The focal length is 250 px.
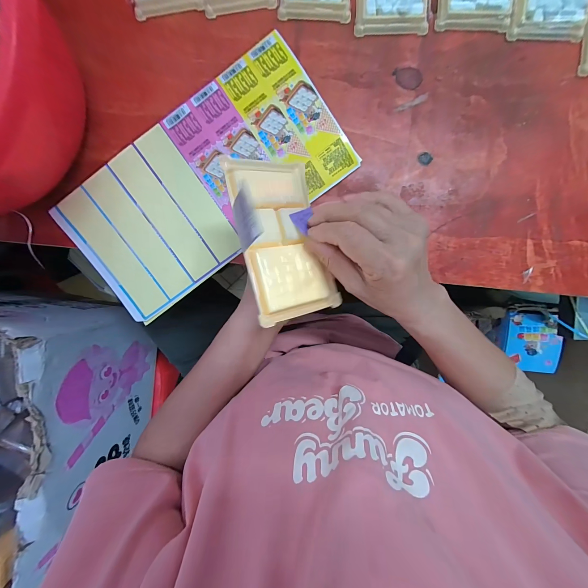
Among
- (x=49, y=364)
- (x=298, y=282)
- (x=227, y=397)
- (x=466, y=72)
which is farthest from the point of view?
(x=49, y=364)

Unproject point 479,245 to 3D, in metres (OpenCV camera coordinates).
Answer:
(0.224, -0.059, 0.299)

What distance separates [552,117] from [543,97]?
0.026 metres

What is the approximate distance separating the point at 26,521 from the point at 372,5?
2.569 feet

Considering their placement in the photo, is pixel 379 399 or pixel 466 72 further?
pixel 466 72

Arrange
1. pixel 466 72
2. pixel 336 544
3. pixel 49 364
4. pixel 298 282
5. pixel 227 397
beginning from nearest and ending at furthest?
1. pixel 336 544
2. pixel 298 282
3. pixel 227 397
4. pixel 466 72
5. pixel 49 364

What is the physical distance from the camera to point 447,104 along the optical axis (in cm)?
28.4

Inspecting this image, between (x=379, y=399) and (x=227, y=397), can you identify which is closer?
(x=379, y=399)

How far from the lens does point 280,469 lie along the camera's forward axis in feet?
0.556

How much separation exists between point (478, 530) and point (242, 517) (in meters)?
0.137

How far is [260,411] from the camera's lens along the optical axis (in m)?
0.206

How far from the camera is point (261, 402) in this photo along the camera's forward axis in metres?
0.215

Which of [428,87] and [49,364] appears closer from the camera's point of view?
[428,87]

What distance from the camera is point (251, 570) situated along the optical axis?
0.419 ft

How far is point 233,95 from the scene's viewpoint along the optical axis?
27.9 cm

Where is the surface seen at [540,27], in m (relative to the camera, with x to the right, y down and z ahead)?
(0.265, -0.287, 0.267)

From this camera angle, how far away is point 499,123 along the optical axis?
0.286 m

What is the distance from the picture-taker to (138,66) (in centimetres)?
29.0

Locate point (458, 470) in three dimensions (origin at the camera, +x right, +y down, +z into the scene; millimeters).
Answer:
(112, 120, 169)

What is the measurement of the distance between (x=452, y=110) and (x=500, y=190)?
0.353 ft

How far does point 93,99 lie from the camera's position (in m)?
0.284

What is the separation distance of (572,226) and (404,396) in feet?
0.967

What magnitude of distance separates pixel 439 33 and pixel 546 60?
0.122 metres
